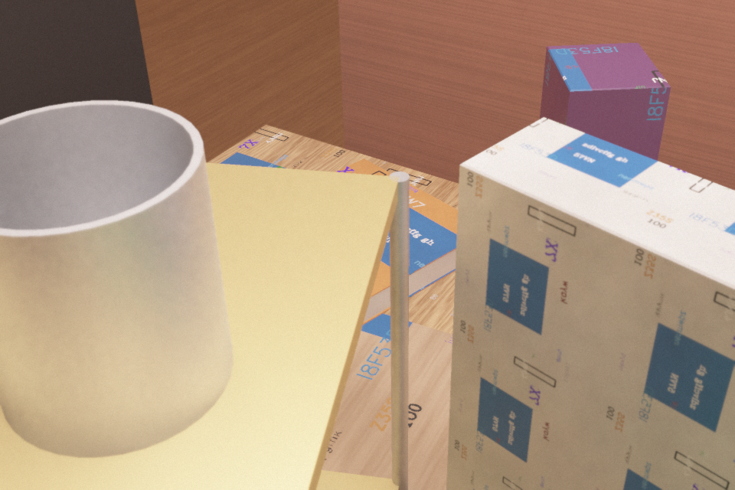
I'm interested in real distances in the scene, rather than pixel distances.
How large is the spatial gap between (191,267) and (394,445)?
0.975ft

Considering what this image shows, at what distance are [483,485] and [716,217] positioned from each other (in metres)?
0.184

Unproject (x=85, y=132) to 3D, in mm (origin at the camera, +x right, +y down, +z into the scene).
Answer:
(-100, -40, 325)

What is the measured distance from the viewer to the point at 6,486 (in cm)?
29.5

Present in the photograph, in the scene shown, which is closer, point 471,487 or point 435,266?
point 471,487

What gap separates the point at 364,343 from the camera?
0.701 m

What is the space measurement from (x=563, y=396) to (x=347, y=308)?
0.094 metres

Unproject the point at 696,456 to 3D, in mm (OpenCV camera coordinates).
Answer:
(118, 76, 329)

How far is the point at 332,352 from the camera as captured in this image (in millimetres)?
345

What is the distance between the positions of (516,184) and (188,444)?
0.150 meters

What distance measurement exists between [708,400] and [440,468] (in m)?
0.307

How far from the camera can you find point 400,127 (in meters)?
1.110

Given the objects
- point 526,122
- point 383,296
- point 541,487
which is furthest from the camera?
point 526,122

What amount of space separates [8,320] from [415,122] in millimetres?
853

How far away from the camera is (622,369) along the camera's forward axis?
33.7cm

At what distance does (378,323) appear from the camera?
720 millimetres

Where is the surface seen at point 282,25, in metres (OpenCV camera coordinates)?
(-0.307, -0.797, 3.318)

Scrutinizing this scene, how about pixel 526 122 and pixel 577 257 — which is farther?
pixel 526 122

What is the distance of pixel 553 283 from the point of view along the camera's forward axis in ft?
1.129

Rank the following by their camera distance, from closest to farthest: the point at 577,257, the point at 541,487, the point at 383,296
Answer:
the point at 577,257 < the point at 541,487 < the point at 383,296

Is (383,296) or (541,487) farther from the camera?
(383,296)

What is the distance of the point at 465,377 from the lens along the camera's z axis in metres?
0.410

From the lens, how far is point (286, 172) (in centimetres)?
45.5
